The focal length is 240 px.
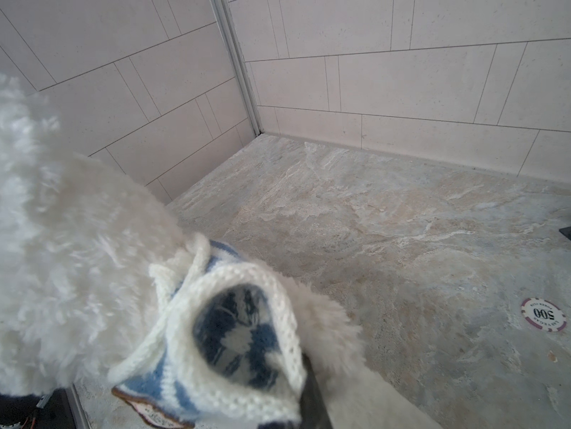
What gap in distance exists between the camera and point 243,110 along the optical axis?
0.852 meters

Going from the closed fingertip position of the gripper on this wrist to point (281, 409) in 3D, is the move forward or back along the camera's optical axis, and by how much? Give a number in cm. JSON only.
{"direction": "back", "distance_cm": 2.8}

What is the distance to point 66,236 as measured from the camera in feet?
0.279

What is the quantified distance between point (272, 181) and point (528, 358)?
53.8 centimetres

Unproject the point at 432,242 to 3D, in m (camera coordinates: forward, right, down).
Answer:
(0.392, 0.243, 0.045)

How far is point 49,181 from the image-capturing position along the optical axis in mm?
85

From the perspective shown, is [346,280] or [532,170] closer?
[346,280]

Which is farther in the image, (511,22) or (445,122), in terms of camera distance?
(445,122)

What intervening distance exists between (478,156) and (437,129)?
0.095 m

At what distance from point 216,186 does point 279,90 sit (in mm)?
333

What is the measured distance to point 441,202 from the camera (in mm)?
447

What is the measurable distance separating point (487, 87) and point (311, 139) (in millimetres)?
430

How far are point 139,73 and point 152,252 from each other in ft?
2.276

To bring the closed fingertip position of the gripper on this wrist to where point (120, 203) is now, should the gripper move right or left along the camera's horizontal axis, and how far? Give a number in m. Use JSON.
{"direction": "left", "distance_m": 0.067}

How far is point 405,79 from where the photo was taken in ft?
1.684

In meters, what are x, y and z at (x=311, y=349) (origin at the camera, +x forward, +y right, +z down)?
(0.085, 0.010, 0.047)

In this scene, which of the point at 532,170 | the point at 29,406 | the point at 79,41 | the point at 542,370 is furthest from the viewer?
the point at 79,41

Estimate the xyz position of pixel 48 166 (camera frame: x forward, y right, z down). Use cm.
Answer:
(8.6, -8.3, -1.6)

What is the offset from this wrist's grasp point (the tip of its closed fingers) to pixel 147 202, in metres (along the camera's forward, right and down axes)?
(0.018, -0.062, -0.061)

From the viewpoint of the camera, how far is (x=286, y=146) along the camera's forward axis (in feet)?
2.443

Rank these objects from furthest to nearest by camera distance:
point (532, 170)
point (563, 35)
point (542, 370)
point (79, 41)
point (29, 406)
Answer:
point (79, 41)
point (532, 170)
point (563, 35)
point (29, 406)
point (542, 370)

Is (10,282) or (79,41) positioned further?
(79,41)

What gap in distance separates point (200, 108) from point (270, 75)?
22.8cm

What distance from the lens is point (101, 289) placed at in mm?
86

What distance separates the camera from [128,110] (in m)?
0.618

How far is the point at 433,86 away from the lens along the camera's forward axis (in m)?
0.488

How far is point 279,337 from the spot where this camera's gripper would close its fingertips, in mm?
26
